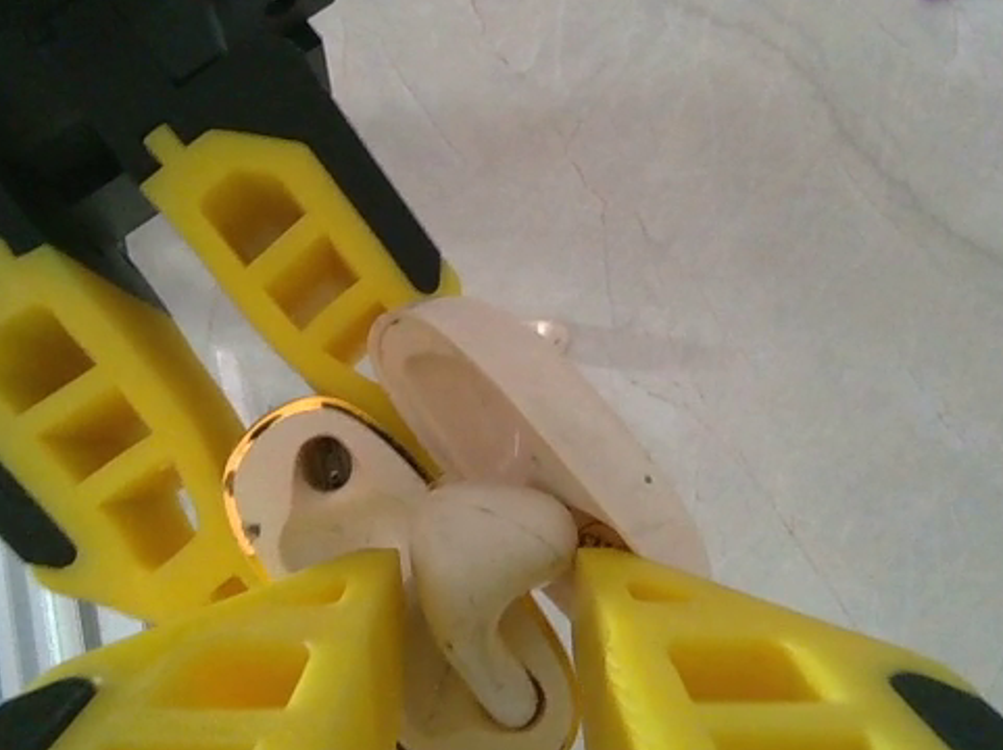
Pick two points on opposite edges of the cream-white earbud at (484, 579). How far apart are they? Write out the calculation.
Real size: about 2.2 cm
Opposite edges: (462, 677), (506, 486)
Size in pixels = sqrt((506 - 462)^2 + (677 - 486)^2) = 196 px
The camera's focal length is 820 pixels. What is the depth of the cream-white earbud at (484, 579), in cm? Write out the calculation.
Depth = focal length * real size / size in pixels = 820 * 2.2 / 196 = 9.2 cm
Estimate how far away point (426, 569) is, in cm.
8.8
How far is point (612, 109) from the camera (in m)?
0.405
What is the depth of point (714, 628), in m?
0.071
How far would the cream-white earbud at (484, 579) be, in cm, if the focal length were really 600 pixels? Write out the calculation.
Depth = focal length * real size / size in pixels = 600 * 2.2 / 196 = 6.7 cm
